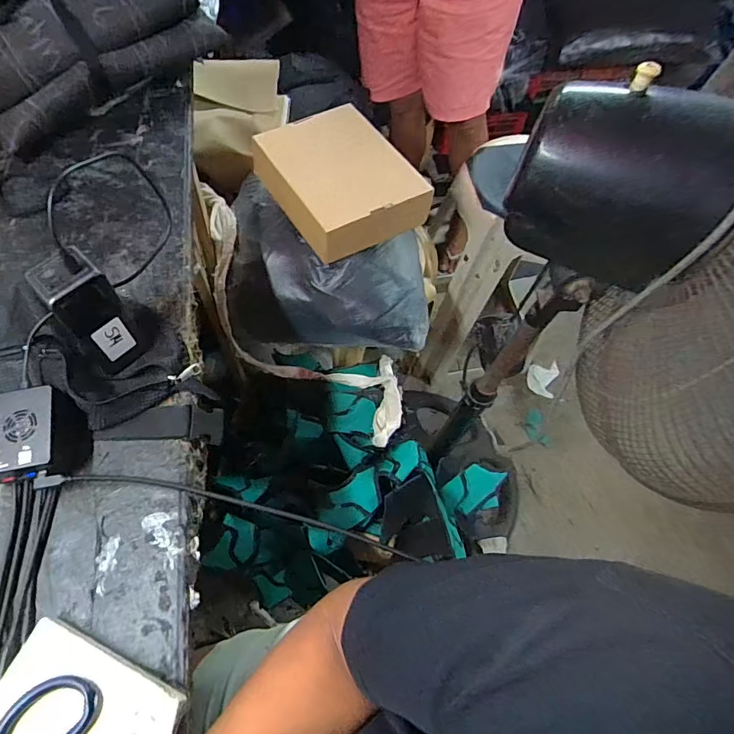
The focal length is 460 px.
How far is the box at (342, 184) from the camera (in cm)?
78.8
